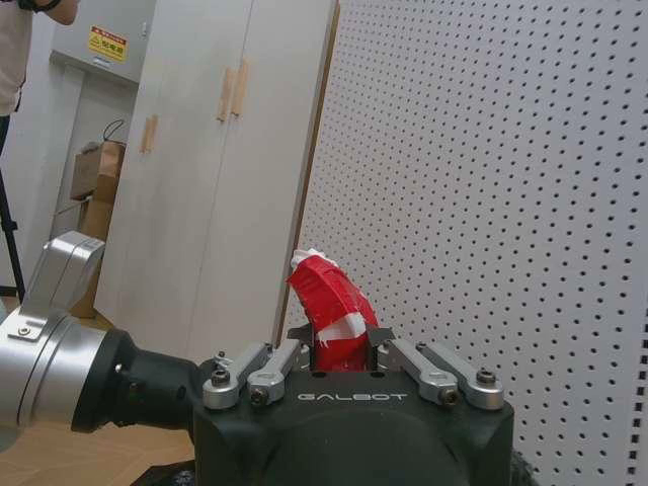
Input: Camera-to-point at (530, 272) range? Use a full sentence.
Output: Seen from the camera, the point at (530, 272) lies at a depth of 49.2 centimetres.
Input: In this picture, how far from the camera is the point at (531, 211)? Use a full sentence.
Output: The point at (531, 211) has a depth from the camera of 50.1 centimetres.
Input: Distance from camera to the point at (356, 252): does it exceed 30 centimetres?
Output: Yes
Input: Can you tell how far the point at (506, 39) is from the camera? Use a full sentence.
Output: In this image, the depth of the point at (506, 39) is roughly 54.1 centimetres.
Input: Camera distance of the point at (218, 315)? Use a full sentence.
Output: The camera depth at the point at (218, 315) is 90.6 centimetres.
